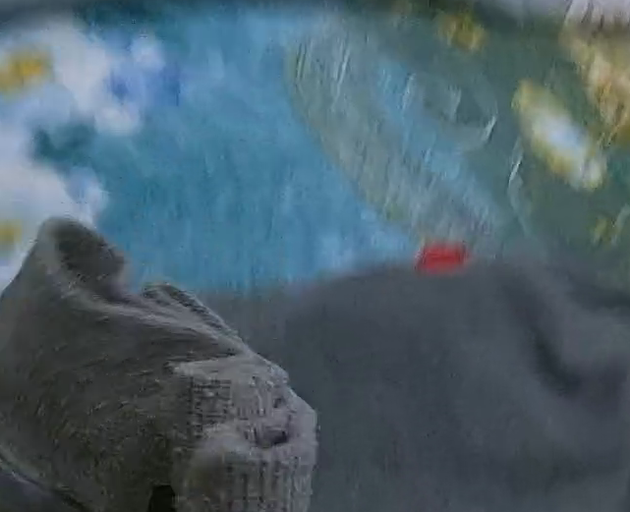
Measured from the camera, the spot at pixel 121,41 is 26.9 centimetres away.
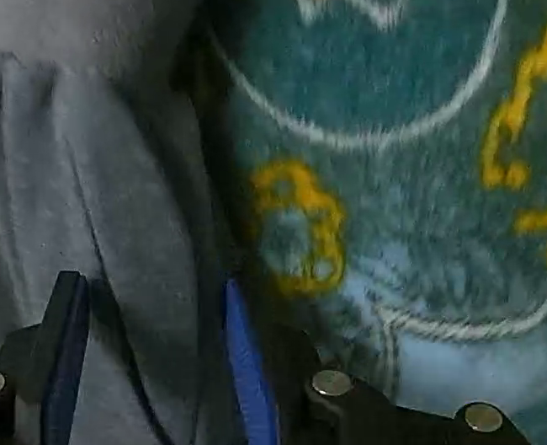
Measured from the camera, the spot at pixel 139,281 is 13.0 centimetres away.
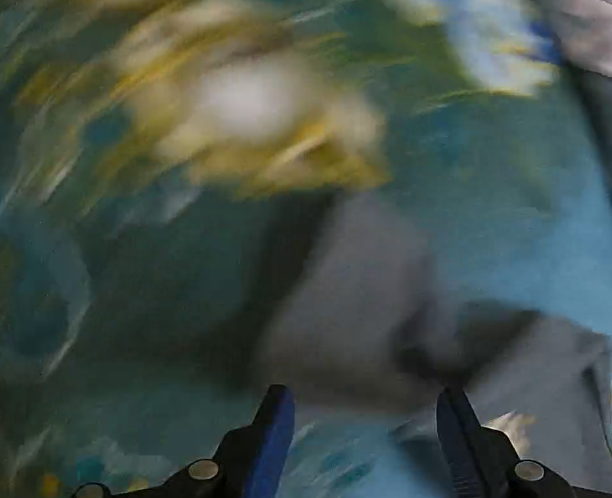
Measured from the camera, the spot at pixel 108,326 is 15.2 centimetres away.
